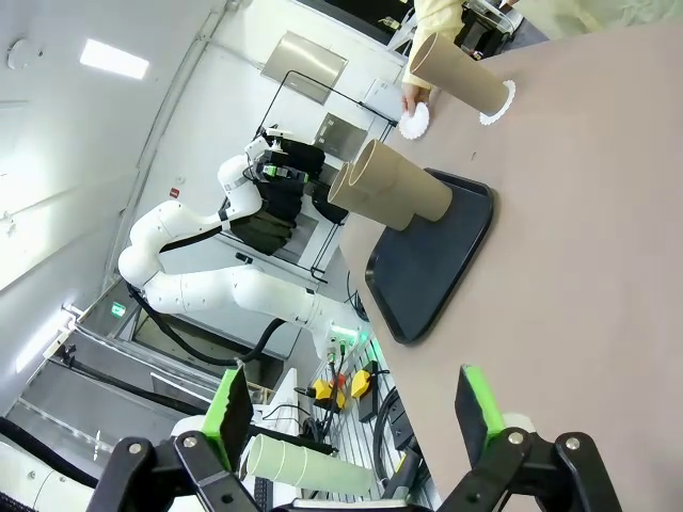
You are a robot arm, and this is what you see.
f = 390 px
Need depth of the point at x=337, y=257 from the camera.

The distance between the lens and the point at x=337, y=257 is 4505 mm.

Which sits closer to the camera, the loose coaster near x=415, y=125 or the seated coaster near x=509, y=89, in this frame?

Of the loose coaster near x=415, y=125 and the seated coaster near x=509, y=89, the one in front from the camera's view is the seated coaster.

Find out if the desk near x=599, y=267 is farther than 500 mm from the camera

no

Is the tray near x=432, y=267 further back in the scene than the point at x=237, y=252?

no

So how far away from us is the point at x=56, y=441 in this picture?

Measured from the camera, the point at x=56, y=441 is 2175 mm away.

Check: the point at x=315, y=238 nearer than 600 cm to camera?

yes

